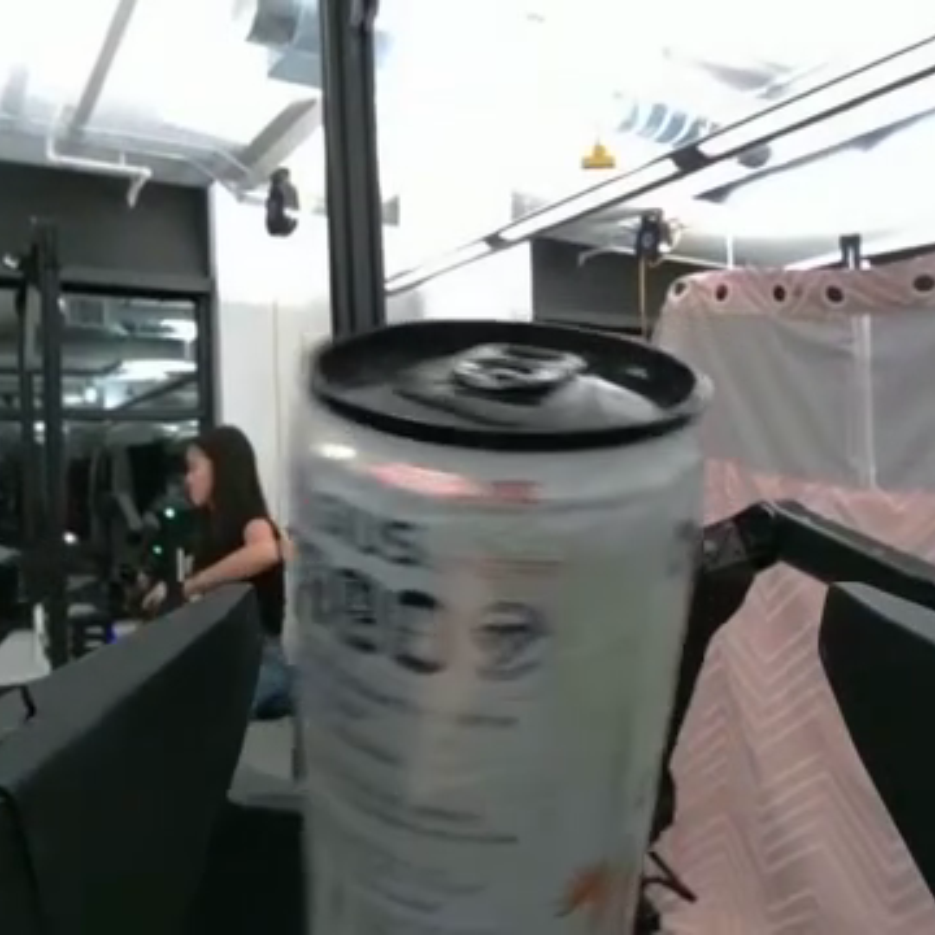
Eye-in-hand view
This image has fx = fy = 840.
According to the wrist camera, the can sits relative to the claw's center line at 2.2 cm up.
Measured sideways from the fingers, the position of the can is 0.6 cm left.
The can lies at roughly 10.4 cm from the camera.
